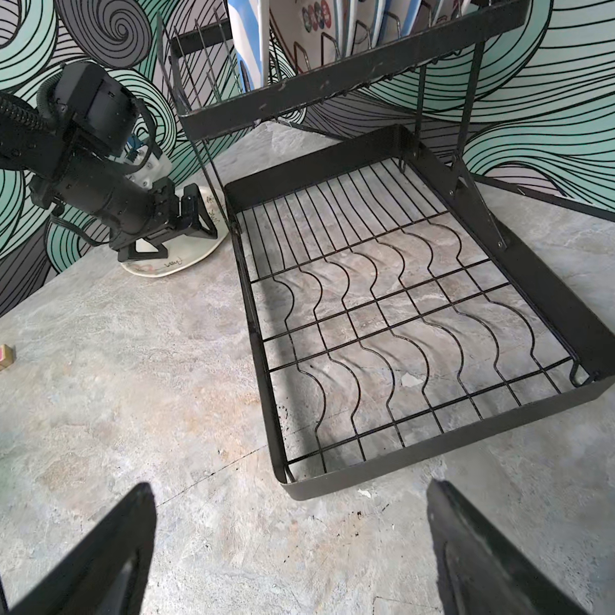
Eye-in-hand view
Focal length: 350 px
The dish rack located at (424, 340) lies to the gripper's right.
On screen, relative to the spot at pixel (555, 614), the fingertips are higher.
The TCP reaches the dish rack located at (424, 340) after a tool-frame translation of 14.1 cm to the right, 10.3 cm down and 23.5 cm forward.
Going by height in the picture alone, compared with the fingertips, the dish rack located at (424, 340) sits higher.
